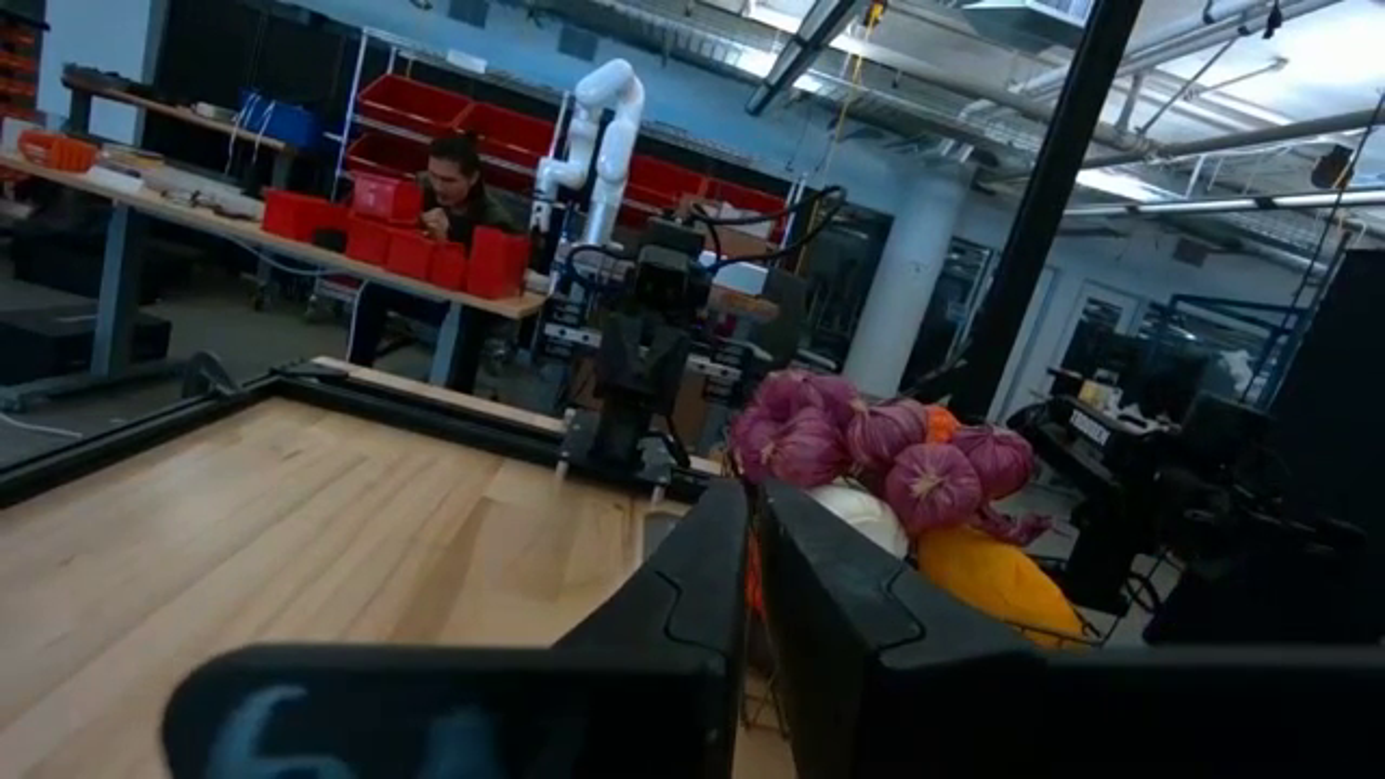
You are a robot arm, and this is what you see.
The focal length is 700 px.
To pick up the produce at pixel x=931, y=483, how wide is it across in cm?
Answer: around 5.0 centimetres
please estimate depth for the produce at pixel x=931, y=483
[cm]
Answer: around 37.7 centimetres
